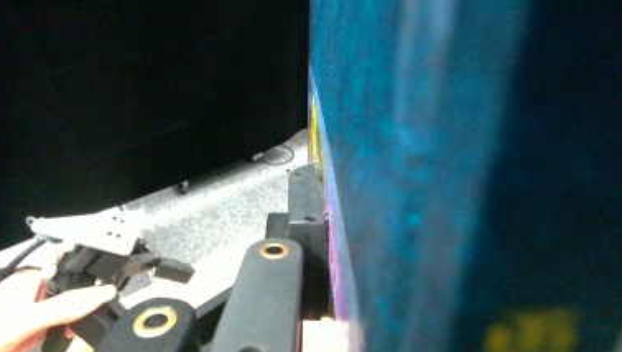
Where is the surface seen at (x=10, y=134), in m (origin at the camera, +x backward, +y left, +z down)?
(-1.037, 0.901, -0.126)

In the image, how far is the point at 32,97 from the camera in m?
1.02

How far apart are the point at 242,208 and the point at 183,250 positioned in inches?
12.20

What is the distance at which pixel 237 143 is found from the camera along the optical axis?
161.7 centimetres

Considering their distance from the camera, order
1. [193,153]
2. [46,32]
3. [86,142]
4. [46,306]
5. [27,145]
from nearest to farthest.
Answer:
1. [46,306]
2. [46,32]
3. [27,145]
4. [86,142]
5. [193,153]

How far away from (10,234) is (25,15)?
735mm

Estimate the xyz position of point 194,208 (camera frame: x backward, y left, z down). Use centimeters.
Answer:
(-156.0, 51.1, 14.1)

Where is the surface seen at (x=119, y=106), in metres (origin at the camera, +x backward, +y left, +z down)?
(-1.189, 0.652, -0.238)

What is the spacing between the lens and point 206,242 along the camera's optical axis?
137.1cm

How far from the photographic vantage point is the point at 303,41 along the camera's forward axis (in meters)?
1.50

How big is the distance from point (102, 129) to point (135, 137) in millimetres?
117

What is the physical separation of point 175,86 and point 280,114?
1.724 feet

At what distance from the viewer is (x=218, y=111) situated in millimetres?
1452

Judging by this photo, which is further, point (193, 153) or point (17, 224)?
point (193, 153)

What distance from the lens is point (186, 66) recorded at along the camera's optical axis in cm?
126.4

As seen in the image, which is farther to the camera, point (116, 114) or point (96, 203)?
point (96, 203)

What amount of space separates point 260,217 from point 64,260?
118.8 centimetres

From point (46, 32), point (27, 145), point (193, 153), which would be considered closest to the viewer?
point (46, 32)

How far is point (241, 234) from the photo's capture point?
140.2cm

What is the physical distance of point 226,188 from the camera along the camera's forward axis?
1.67 metres

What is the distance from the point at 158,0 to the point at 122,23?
13.3 cm

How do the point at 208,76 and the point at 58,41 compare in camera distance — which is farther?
the point at 208,76

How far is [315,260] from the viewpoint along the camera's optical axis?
9.5cm
